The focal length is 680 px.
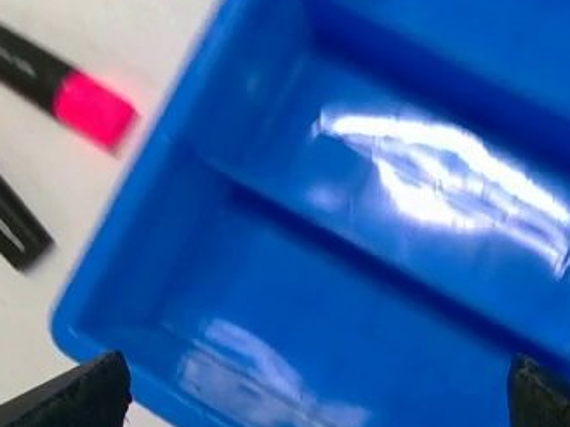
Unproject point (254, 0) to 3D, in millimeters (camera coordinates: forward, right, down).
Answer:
(279, -11, -82)

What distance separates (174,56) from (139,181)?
11.4 cm

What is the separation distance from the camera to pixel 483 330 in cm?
30.4

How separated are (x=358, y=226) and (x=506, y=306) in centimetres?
7.8

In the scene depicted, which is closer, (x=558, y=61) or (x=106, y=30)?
(x=558, y=61)

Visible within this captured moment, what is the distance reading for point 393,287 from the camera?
12.43 inches

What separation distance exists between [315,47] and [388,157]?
6.4 cm

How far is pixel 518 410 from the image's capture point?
0.133m

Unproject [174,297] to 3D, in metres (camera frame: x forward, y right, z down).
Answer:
(0.337, -0.054, 0.042)

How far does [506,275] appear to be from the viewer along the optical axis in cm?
30.4

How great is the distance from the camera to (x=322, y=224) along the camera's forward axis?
280 millimetres

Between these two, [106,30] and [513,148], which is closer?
[513,148]

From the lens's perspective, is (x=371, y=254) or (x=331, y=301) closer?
(x=371, y=254)

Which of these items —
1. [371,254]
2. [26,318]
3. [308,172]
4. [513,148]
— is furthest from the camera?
[26,318]

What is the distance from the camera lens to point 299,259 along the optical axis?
0.328 metres

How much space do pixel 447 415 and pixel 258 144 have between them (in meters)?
0.158

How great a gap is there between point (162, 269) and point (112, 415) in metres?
0.181

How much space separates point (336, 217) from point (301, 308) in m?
0.046

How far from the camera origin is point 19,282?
36.1cm

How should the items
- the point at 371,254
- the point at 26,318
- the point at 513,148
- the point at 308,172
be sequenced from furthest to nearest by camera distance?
the point at 26,318
the point at 308,172
the point at 513,148
the point at 371,254

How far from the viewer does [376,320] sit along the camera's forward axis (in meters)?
0.316

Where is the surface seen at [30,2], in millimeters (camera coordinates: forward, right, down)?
(383, -132, -109)

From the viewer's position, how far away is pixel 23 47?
14.41 inches
